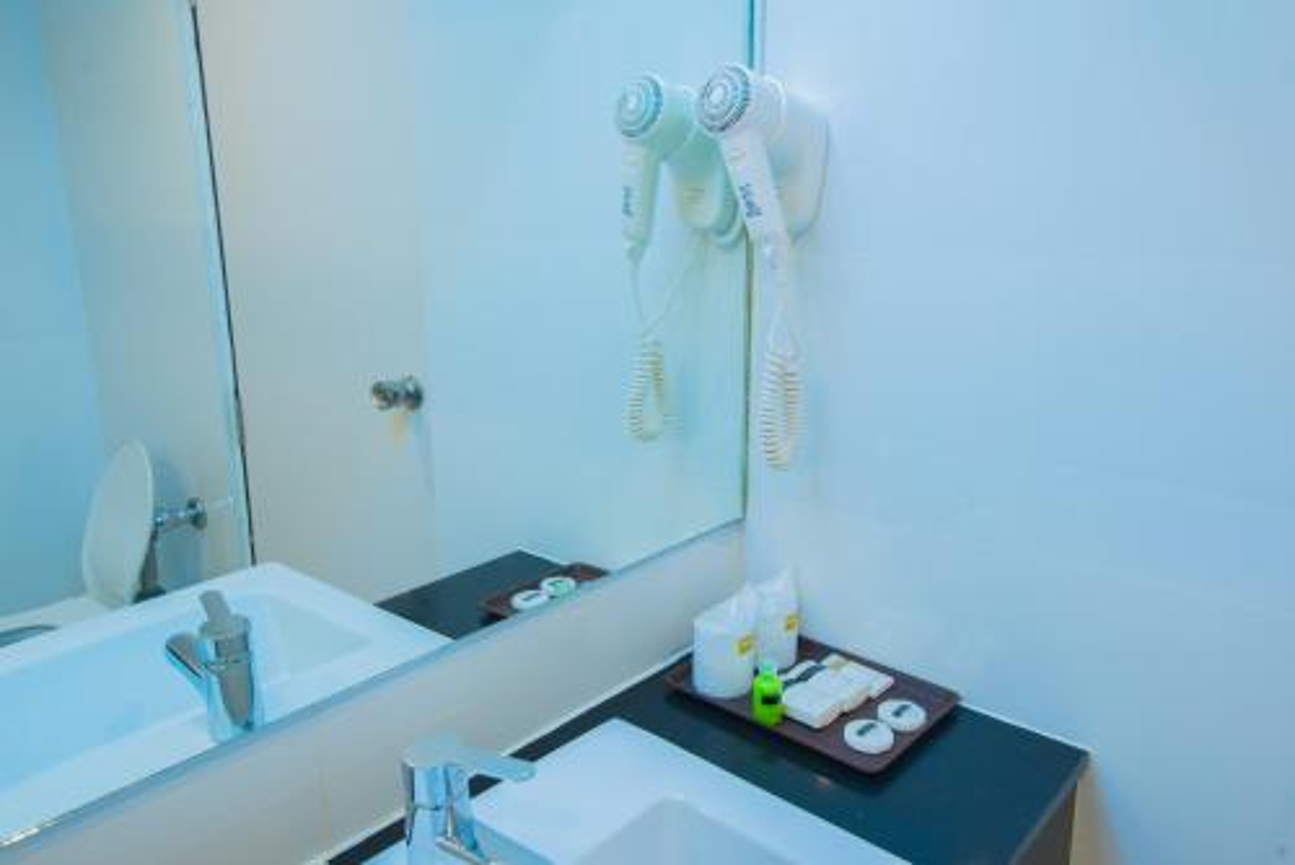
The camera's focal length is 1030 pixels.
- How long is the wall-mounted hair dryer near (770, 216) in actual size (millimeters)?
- 460 millimeters.
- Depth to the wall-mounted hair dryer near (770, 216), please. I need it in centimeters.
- 121.3 centimeters.
